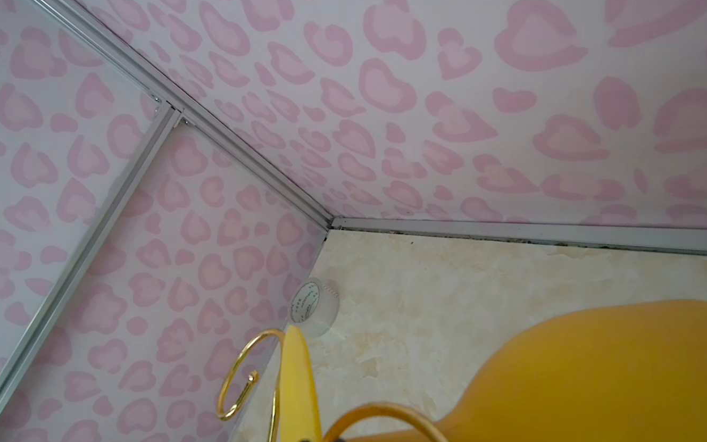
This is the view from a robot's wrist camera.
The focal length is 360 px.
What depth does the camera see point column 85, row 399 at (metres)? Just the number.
0.577

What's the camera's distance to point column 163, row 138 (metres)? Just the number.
0.628

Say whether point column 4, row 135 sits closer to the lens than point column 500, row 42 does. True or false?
False

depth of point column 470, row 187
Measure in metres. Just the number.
0.514

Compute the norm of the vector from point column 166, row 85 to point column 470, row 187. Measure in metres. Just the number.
0.539

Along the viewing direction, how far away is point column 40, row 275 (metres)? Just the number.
0.538

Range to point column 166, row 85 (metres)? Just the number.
0.633

